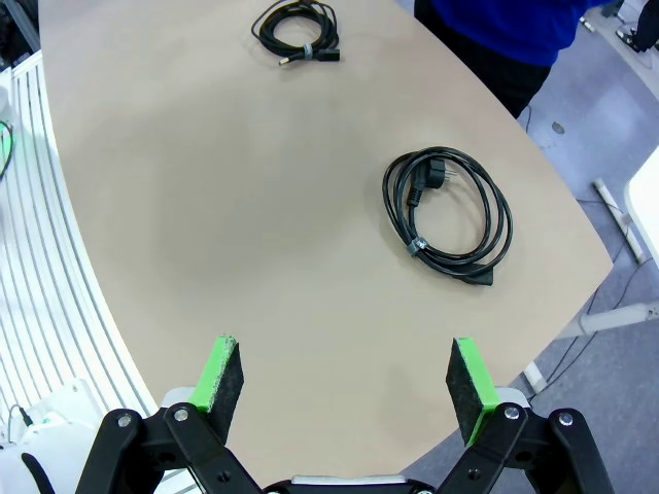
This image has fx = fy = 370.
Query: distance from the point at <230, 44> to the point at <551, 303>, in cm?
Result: 57.5 cm
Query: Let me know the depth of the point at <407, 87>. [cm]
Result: 48.4 cm
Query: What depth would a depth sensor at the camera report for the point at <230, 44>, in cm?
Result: 48.0 cm
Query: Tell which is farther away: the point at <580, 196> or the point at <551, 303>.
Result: the point at <580, 196>
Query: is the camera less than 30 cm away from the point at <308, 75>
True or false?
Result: false
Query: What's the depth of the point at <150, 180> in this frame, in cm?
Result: 40.6 cm
